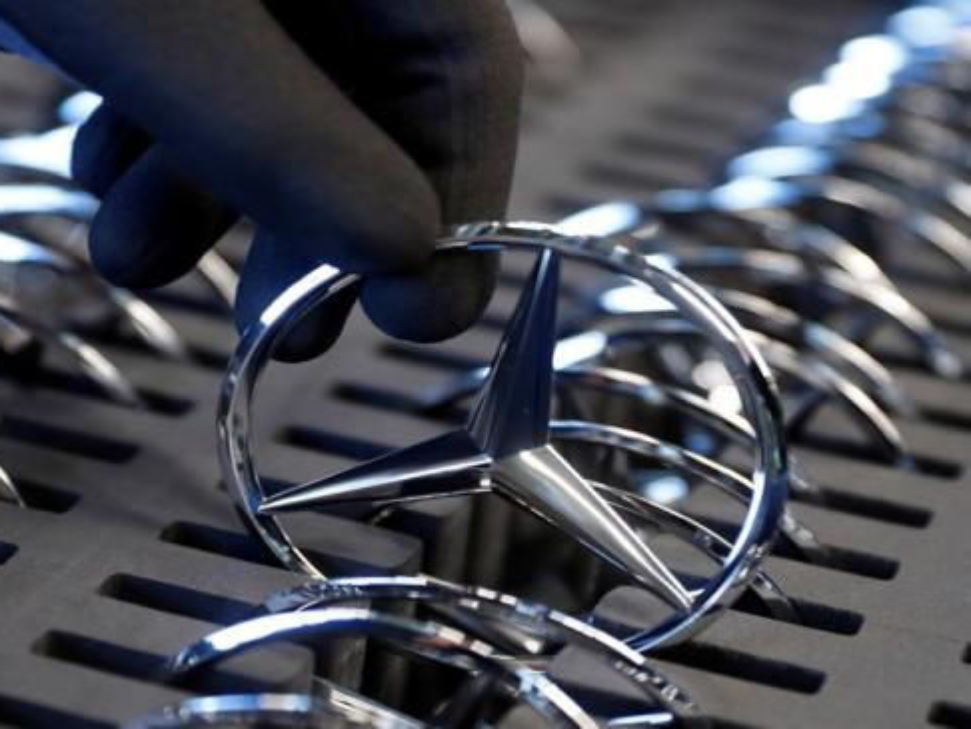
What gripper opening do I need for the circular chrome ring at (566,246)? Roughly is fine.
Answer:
That'd be about 8 centimetres.
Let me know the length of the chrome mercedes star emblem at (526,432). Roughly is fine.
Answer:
It's 8 centimetres long.
